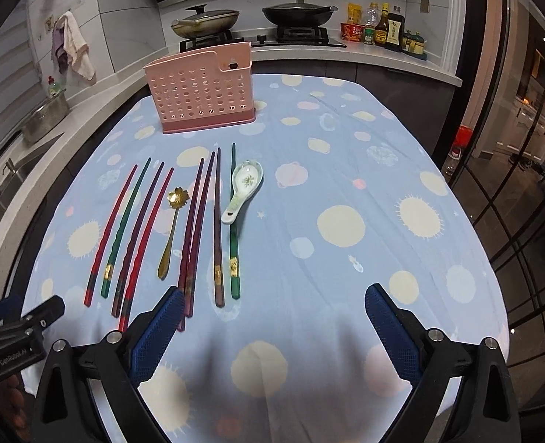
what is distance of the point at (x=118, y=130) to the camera 44.5 centimetres
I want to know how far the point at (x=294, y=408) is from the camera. 12.9 centimetres
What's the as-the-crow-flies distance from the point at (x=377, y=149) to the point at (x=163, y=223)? 32.5 centimetres
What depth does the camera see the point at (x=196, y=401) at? 13.3 centimetres
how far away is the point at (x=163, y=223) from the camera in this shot 25.0 centimetres
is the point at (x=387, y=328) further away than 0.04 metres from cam Yep
